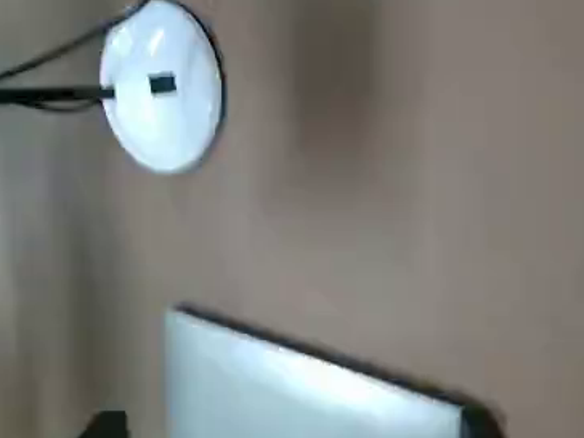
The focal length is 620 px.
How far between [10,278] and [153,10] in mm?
415

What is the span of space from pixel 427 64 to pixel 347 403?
0.246 metres

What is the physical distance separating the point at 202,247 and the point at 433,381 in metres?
0.222

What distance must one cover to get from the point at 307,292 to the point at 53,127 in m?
0.335

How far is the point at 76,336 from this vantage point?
0.685 m

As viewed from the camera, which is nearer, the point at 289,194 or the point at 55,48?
the point at 289,194

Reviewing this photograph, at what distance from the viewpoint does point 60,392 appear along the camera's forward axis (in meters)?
0.733

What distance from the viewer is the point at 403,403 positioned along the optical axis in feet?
1.381

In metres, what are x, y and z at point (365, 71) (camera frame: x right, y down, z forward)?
(0.048, -0.095, 0.396)

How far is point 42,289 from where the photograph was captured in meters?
0.712

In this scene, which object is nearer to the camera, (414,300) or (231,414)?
(414,300)

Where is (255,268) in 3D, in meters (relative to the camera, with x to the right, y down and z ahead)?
(-0.027, 0.039, 0.495)

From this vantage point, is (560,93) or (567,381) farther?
(567,381)

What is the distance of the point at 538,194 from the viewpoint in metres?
0.341

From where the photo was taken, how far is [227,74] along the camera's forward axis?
0.472 meters

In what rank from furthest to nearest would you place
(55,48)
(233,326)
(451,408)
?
1. (55,48)
2. (233,326)
3. (451,408)

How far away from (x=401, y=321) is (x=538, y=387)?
95 mm

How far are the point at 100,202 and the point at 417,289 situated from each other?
341mm

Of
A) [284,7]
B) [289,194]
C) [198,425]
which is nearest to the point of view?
[284,7]

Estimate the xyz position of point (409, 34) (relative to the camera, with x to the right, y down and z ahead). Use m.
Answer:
(0.072, -0.112, 0.371)

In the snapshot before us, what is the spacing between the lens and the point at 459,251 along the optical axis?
37.9 cm

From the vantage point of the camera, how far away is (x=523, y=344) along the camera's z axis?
1.199ft

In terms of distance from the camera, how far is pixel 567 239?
33.6cm
